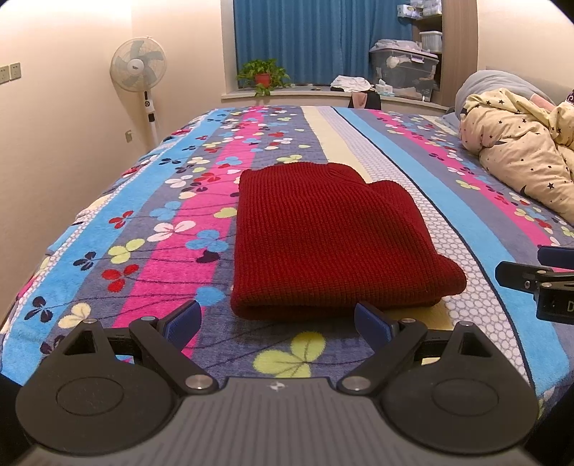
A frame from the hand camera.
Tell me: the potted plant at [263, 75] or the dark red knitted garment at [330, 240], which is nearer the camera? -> the dark red knitted garment
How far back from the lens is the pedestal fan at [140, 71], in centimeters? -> about 142.7 centimeters
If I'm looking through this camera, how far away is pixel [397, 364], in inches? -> about 2.6 inches
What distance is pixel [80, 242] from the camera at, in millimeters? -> about 406 millimeters
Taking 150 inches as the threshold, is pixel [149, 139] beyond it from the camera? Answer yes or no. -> no
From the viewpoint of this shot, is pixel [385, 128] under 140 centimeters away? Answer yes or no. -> yes
